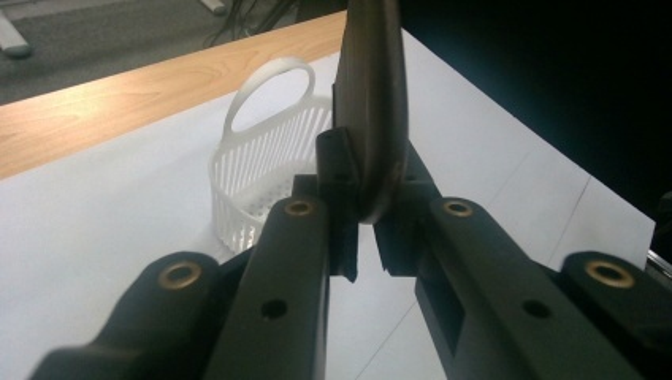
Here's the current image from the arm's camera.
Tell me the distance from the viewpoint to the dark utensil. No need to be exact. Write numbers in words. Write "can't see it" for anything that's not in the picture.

three inches

